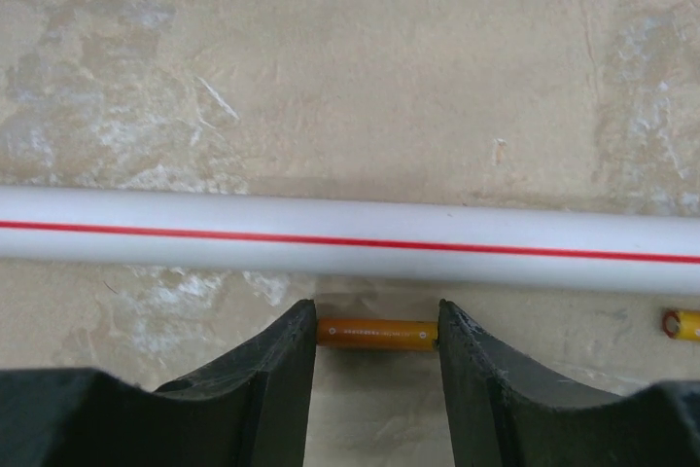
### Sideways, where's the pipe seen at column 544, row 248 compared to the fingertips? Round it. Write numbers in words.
Right by five centimetres

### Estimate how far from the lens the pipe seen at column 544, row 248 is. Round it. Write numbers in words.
Twelve centimetres

